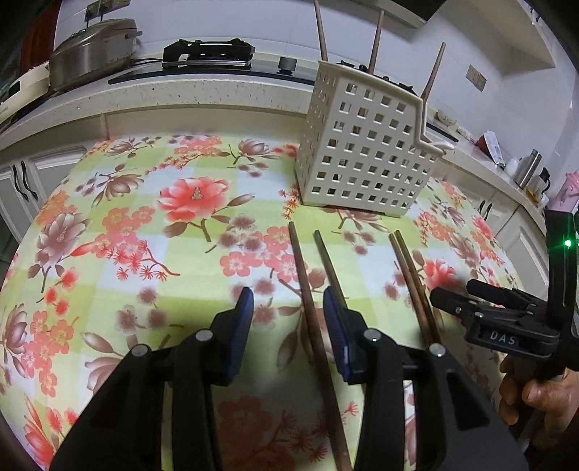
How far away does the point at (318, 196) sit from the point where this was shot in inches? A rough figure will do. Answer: Approximately 9 inches.
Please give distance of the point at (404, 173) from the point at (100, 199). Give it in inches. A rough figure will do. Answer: Close to 13 inches.
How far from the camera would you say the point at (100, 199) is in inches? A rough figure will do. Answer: It's about 7 inches away.
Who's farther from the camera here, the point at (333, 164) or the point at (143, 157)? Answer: The point at (143, 157), it's more distant.
